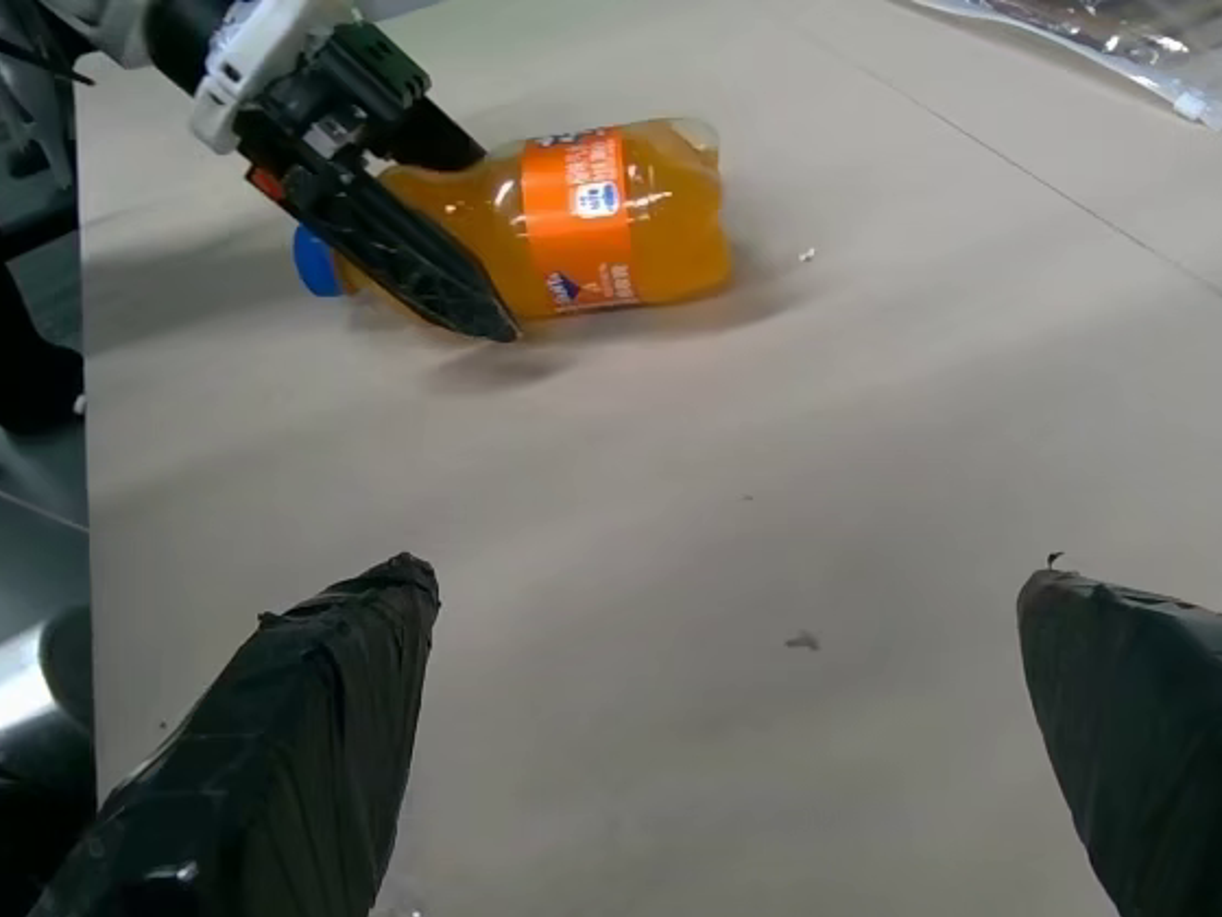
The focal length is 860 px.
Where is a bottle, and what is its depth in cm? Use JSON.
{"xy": [592, 219], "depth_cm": 27.9}
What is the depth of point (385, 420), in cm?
29.3
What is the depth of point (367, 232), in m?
0.273
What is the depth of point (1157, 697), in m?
0.074
